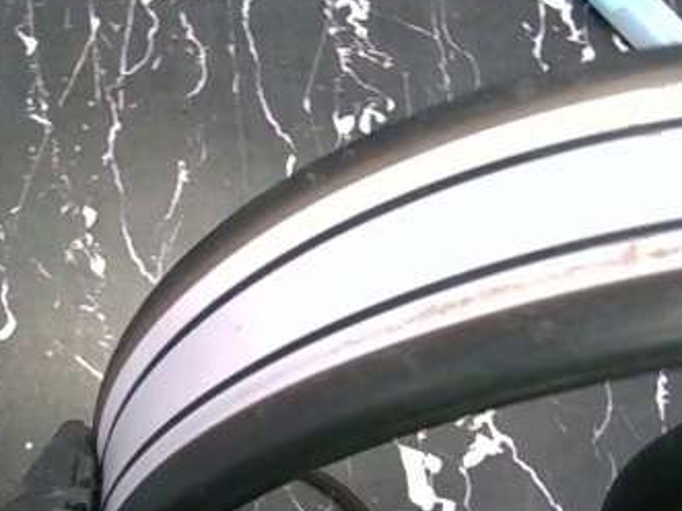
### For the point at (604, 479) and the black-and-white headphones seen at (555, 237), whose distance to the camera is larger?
The point at (604, 479)

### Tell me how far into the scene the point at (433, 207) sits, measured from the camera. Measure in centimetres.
8.6 cm

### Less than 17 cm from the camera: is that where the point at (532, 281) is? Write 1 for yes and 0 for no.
1

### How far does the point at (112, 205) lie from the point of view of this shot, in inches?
15.0 in

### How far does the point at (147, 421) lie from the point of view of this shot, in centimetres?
9.6 cm

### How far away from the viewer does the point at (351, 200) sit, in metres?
0.091 m

